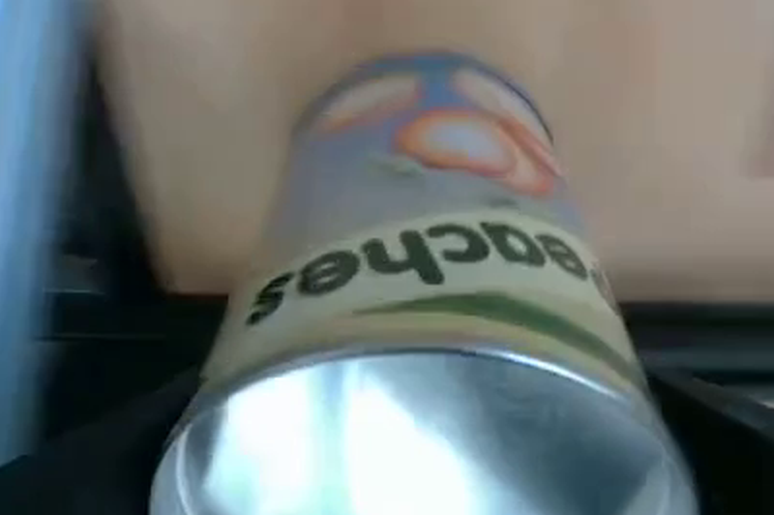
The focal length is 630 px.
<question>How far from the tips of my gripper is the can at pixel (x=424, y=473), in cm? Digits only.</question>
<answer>2.5</answer>
